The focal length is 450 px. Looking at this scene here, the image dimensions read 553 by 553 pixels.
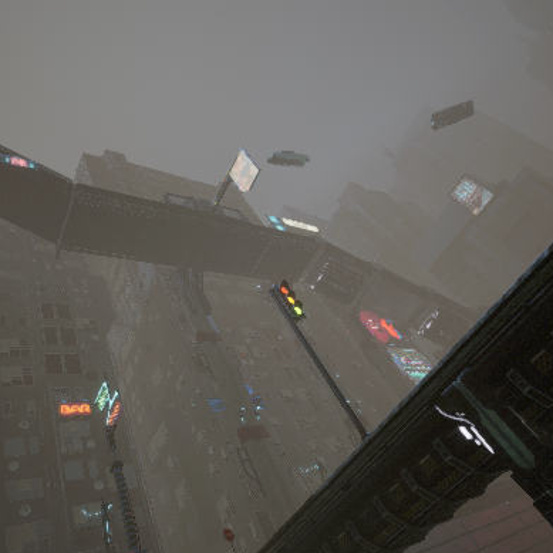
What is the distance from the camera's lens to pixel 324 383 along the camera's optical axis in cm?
3953

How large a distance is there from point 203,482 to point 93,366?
13.4 metres

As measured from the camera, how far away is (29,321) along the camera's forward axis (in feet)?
121

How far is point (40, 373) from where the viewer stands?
33245mm

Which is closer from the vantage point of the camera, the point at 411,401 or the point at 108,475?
the point at 411,401

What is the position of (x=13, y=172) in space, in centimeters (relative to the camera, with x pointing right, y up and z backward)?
(-1861, 732, -3111)

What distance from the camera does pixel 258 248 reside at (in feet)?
141

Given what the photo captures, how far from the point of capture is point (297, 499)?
2804 cm

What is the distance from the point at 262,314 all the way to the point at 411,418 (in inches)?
1803

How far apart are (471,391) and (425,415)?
4.17 ft

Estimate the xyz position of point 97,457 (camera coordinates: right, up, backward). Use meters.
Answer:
(-11.97, -12.02, -29.38)

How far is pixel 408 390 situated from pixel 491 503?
48.9 ft

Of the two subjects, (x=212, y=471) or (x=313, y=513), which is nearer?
(x=313, y=513)

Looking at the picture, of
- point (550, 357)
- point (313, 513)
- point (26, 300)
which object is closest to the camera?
point (550, 357)

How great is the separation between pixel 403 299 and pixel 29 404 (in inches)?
1498

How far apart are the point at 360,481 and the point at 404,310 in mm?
40748

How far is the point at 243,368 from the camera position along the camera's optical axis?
148 ft

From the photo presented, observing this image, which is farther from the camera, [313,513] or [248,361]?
[248,361]

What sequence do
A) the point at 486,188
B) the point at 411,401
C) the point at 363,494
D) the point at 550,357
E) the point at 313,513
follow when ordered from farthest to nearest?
the point at 486,188 → the point at 313,513 → the point at 363,494 → the point at 411,401 → the point at 550,357

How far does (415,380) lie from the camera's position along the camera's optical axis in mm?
59968

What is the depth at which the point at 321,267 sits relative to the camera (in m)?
49.0

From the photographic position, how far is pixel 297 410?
149 ft

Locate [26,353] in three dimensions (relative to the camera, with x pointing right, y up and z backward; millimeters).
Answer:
(-19940, -6096, -34860)
